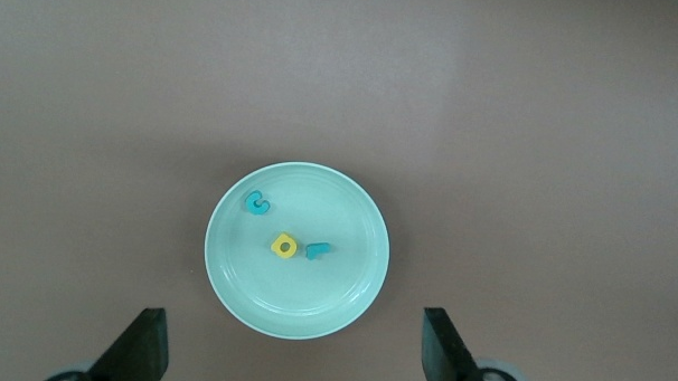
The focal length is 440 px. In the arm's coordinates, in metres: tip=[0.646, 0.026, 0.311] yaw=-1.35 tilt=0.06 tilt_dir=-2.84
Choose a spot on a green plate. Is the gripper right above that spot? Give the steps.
Green plate: at (289, 298)
Going straight down, the gripper lands at: (312, 170)
Error right in the picture ~ -0.030 m
Error up in the picture ~ -0.149 m
Picture right, in the arm's axes = (cos(yaw), sin(yaw)) = (cos(-1.35), sin(-1.35)) = (0.219, -0.976)
Picture up, in the arm's axes = (-sin(yaw), cos(yaw)) = (0.976, 0.219)
Move = error right * picture right + error up * picture up = -0.030 * (0.219, -0.976) + (-0.149) * (0.976, 0.219) = (-0.152, -0.003) m
Goal = tip + move = (0.646, 0.026) + (-0.152, -0.003) = (0.494, 0.023) m
Distance to move = sqrt((-0.152)**2 + (-0.003)**2) = 0.152 m
Lined up (within 0.02 m)? 0.152 >= 0.02, so no
